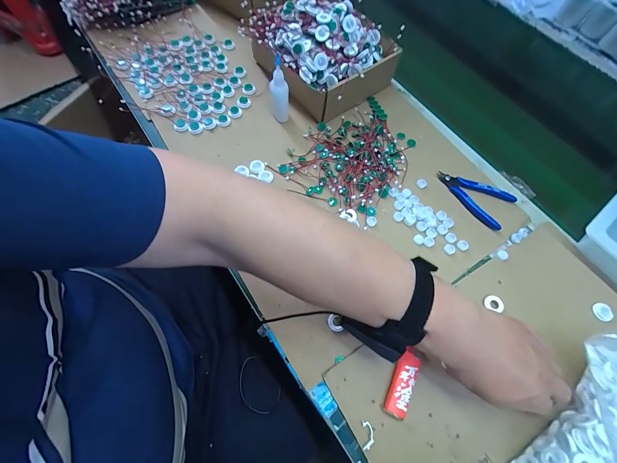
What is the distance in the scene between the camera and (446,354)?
248mm

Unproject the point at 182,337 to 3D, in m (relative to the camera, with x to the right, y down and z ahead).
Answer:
(-0.199, 0.166, 0.442)

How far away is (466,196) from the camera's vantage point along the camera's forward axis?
0.436m

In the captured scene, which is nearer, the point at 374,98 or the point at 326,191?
the point at 326,191

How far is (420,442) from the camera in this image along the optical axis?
30.8 cm

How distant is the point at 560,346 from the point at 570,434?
103 mm

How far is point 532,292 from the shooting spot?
0.384 metres

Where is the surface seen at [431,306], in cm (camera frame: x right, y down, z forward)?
(10.4, 6.4, 23.7)

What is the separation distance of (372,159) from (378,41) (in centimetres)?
22.2

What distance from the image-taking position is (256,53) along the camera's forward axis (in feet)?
1.678

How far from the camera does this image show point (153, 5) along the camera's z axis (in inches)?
22.18

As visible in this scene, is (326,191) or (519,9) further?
(519,9)

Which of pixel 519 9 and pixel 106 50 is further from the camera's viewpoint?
pixel 519 9

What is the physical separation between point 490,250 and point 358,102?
1.069 ft

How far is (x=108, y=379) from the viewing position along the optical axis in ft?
0.974

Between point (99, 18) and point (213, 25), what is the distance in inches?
8.11

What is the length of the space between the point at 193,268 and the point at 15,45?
1.991m

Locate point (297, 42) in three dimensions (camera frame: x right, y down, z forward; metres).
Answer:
(-0.017, -0.296, 0.440)

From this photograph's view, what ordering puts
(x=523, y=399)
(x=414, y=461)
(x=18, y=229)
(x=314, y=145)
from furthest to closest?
(x=314, y=145), (x=414, y=461), (x=523, y=399), (x=18, y=229)

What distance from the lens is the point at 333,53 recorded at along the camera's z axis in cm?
43.9

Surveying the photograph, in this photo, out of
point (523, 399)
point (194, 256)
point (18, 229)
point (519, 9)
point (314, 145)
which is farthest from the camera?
point (519, 9)

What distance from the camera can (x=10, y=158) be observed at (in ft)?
0.463

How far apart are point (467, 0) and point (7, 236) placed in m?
0.956
